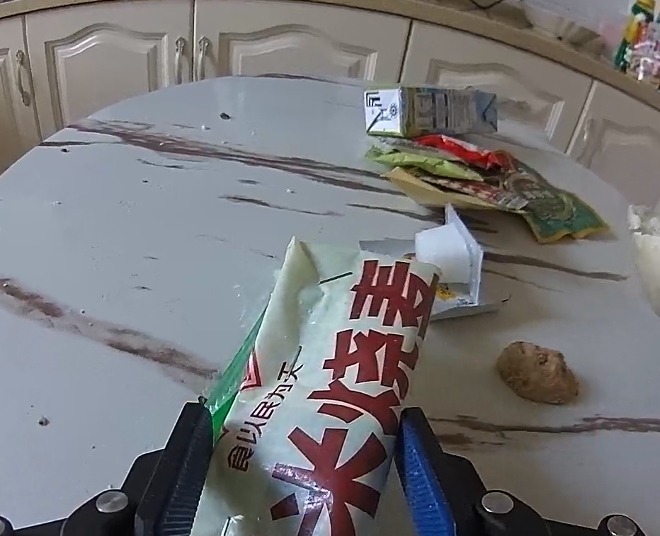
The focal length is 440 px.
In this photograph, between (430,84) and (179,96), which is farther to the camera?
(430,84)

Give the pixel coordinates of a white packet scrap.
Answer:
[450,263]

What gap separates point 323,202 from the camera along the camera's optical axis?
1.095ft

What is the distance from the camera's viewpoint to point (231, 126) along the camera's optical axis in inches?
16.45

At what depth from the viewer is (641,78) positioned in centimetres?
86.6

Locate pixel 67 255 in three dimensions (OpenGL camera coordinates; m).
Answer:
(-0.167, 0.011, -0.253)

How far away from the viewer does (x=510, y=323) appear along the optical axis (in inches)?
10.40

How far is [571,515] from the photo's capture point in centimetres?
17.1

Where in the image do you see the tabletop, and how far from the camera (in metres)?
(53, 320), 0.214 metres

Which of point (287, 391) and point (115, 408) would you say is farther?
point (115, 408)

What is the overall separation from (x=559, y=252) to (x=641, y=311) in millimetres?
89

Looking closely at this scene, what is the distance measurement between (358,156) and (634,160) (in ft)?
2.942

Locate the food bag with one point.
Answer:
(315,447)

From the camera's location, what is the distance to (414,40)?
2.611 ft

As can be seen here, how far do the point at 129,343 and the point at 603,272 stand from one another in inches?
14.35

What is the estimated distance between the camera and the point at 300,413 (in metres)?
0.110

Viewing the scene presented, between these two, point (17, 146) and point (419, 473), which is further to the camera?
point (17, 146)

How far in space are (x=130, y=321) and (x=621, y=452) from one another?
287 mm

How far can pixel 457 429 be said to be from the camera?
0.202 meters

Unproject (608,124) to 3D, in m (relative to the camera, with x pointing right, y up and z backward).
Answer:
(0.640, 0.342, -0.854)
